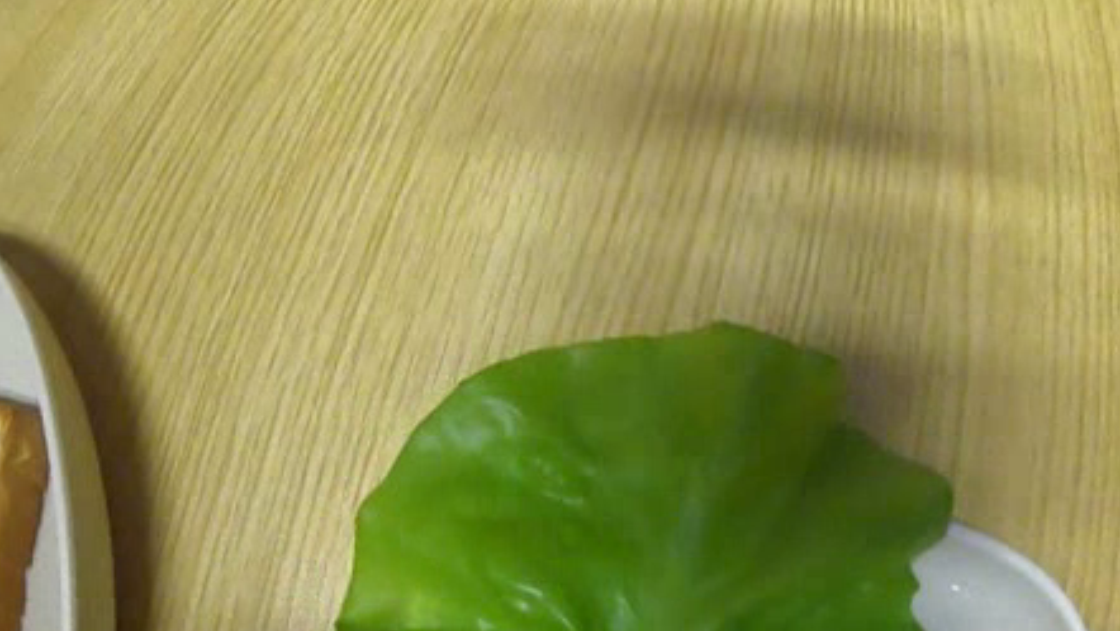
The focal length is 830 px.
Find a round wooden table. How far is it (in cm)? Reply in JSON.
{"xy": [596, 150], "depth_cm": 18.6}
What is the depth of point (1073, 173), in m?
0.19
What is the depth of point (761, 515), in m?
0.14
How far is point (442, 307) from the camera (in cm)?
17.4
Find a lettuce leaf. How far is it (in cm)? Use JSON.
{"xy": [644, 551], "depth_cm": 14.1}
